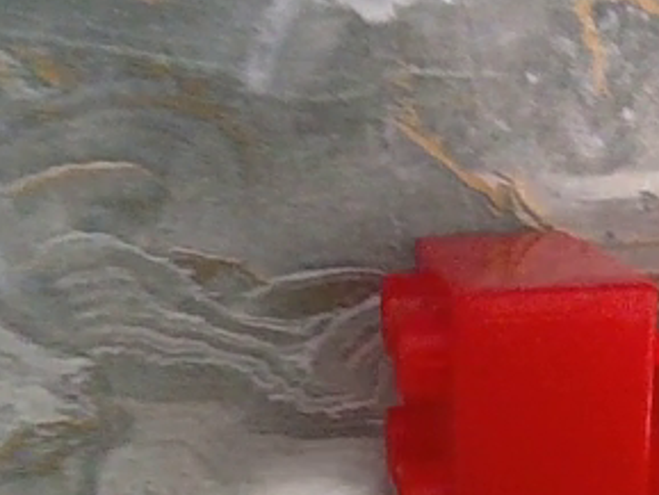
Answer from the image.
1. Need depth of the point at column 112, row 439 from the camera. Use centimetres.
The camera is 10.8 cm from the point at column 112, row 439.
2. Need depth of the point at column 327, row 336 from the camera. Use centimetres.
The camera is 11.0 cm from the point at column 327, row 336.
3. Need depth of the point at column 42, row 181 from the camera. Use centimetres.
The camera is 10.3 cm from the point at column 42, row 181.
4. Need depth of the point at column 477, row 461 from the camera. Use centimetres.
The camera is 7.9 cm from the point at column 477, row 461.
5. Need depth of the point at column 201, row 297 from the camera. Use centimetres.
The camera is 10.7 cm from the point at column 201, row 297.
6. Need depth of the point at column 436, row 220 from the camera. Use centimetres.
The camera is 10.9 cm from the point at column 436, row 220.
